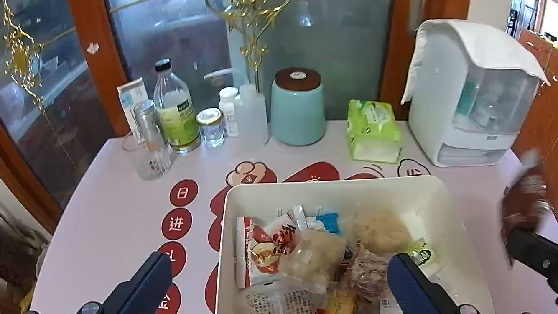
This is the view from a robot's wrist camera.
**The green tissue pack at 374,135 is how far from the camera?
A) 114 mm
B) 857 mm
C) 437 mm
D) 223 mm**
C)

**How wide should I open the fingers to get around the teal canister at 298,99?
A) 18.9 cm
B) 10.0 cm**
B)

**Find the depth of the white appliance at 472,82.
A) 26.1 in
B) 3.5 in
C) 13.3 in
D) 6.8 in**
C)

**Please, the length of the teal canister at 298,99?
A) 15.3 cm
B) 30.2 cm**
A)

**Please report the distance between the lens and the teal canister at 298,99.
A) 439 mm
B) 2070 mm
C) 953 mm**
A)

